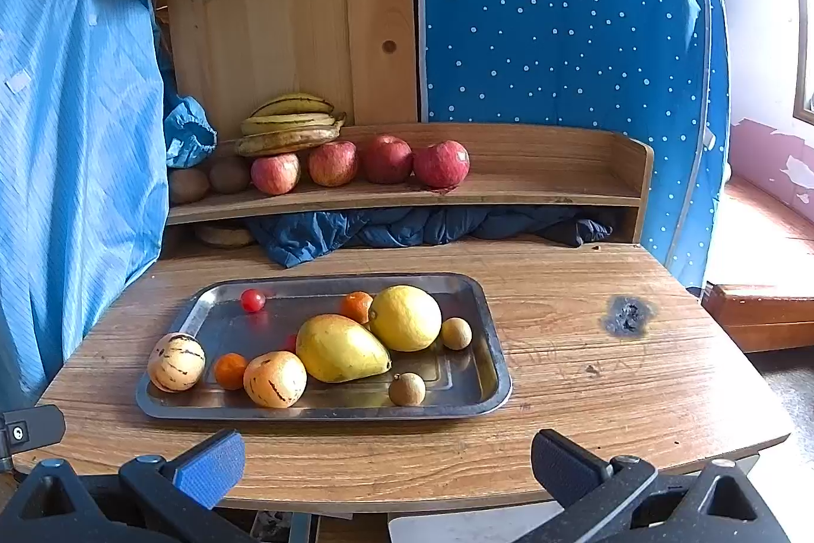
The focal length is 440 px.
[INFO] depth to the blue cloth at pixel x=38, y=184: 353 millimetres
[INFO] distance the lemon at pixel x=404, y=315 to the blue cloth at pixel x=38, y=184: 424 millimetres
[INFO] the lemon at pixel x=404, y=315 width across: 60 millimetres
